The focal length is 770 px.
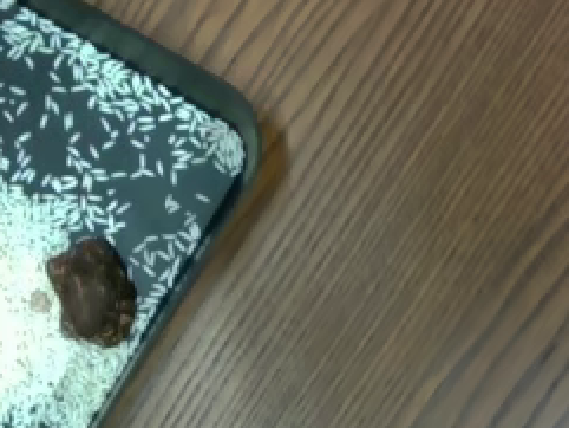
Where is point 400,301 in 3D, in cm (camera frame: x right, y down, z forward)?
(4.4, 3.4, 30.9)

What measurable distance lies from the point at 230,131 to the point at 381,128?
59 mm

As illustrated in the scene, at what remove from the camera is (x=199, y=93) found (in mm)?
304

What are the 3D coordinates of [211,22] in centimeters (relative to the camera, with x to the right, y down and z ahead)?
(-3.0, -7.7, 31.3)

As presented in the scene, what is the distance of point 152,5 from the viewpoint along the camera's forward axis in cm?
31.4

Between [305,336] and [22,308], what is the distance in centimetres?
11.8

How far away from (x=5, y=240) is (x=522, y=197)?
0.676 feet

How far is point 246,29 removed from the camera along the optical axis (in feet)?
1.027

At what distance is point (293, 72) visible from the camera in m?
0.312

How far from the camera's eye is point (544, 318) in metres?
0.308

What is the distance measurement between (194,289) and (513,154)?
0.132 m

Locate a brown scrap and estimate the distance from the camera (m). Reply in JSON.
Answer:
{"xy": [93, 289], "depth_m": 0.293}

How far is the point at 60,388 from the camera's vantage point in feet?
1.010

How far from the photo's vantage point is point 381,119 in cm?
31.1

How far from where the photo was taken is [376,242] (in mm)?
310
